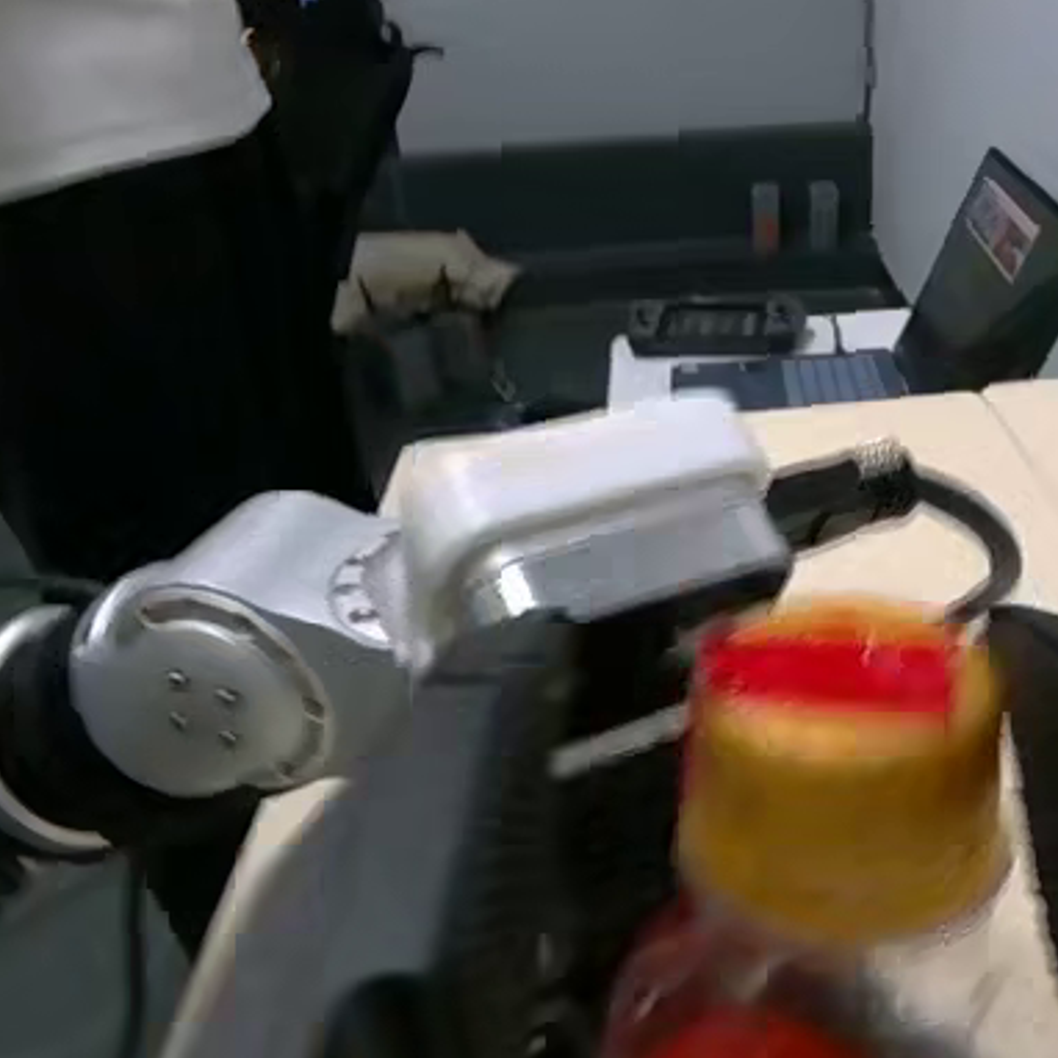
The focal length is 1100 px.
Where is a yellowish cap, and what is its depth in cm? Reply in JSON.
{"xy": [840, 823], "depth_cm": 9.6}
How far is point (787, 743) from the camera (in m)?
0.096
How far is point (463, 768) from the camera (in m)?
0.073
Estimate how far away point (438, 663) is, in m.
0.093
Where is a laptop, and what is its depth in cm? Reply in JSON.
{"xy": [1015, 264], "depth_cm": 91.1}
